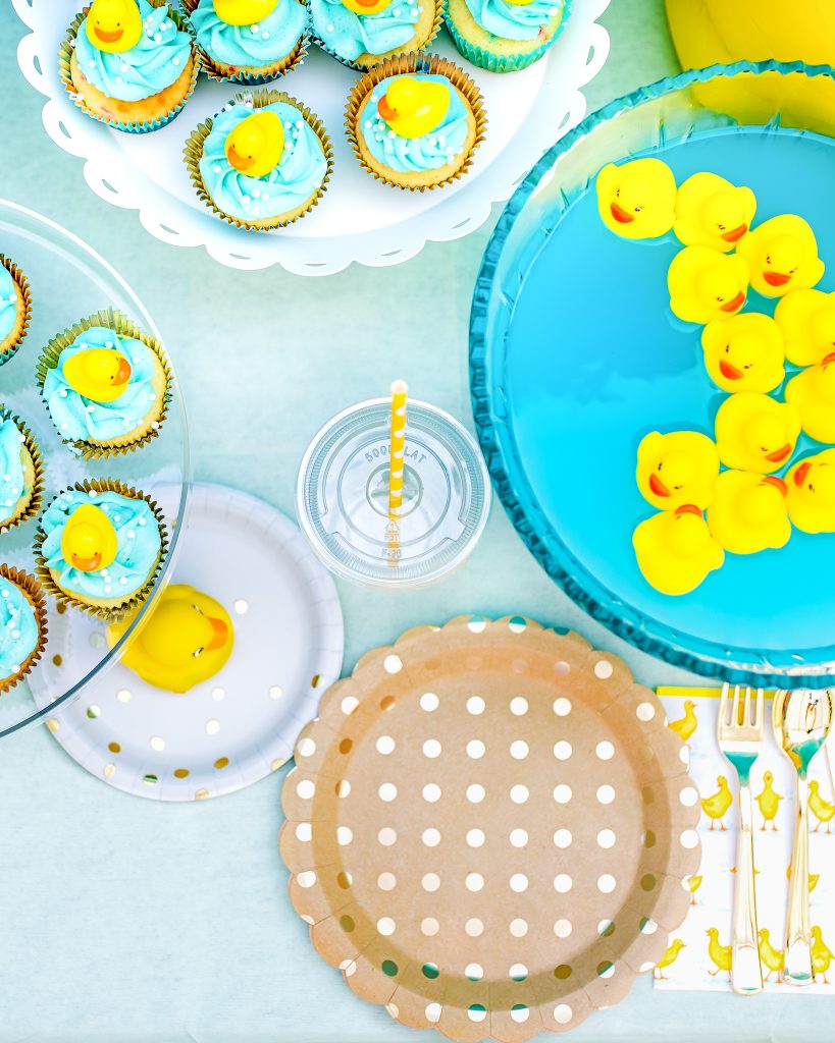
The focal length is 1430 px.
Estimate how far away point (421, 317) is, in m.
0.783
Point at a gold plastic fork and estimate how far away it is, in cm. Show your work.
Location: (743, 757)
Edges: (737, 687), (747, 995)
Apparent size = sqrt((747 - 737)^2 + (995 - 687)^2) = 308 px
Actual size ≈ 16.2 cm
Depth = focal length * actual size / apparent size = 1430 * 16.2 / 308 = 75.2 cm
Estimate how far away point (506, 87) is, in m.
0.734
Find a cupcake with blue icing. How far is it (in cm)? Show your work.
Location: (104, 385)
Edges: (92, 315), (117, 451)
Apparent size = sqrt((117 - 92)^2 + (451 - 315)^2) = 138 px
Actual size ≈ 7.1 cm
Depth = focal length * actual size / apparent size = 1430 * 7.1 / 138 = 73.6 cm
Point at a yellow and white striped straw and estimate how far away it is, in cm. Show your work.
Location: (396, 467)
Edges: (394, 564), (400, 381)
Apparent size = sqrt((400 - 394)^2 + (564 - 381)^2) = 183 px
Actual size ≈ 8.7 cm
Depth = focal length * actual size / apparent size = 1430 * 8.7 / 183 = 68.0 cm
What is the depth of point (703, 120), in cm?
72.5
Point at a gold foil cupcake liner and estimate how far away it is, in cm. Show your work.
Location: (122, 331)
Edges: (89, 315), (127, 451)
Apparent size = sqrt((127 - 89)^2 + (451 - 315)^2) = 141 px
Actual size ≈ 7.4 cm
Depth = focal length * actual size / apparent size = 1430 * 7.4 / 141 = 75.0 cm
